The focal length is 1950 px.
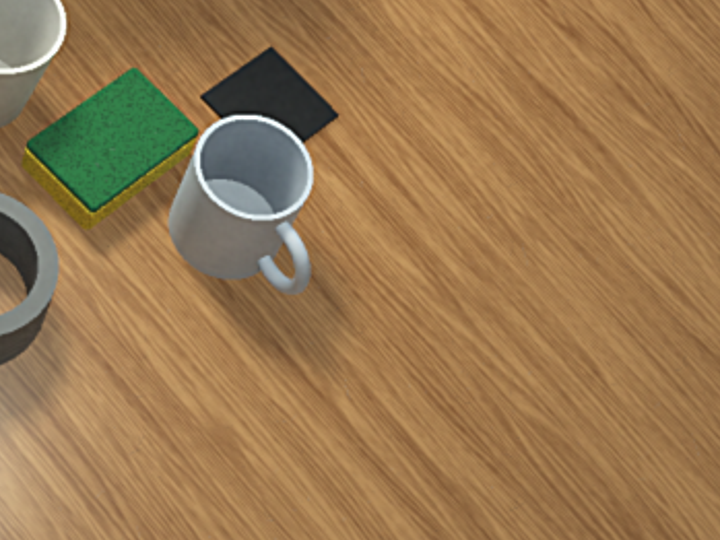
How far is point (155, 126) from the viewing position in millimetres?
1263

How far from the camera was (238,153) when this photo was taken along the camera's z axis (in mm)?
1261

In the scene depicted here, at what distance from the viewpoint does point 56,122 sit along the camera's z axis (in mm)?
1243

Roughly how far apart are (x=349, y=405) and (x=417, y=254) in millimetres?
126

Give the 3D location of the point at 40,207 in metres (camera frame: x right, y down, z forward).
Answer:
(-0.204, -0.040, 1.246)

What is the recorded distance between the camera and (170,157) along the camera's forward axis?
49.77 inches

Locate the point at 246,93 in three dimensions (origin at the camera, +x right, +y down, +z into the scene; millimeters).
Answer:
(-77, -120, 1327)

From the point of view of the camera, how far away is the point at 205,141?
1213 mm

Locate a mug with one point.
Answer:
(250, 184)

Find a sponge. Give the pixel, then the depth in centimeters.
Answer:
(110, 147), 124.6 centimeters

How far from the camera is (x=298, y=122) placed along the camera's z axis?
52.30 inches

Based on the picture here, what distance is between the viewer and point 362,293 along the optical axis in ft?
4.21

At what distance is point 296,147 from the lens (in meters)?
1.23
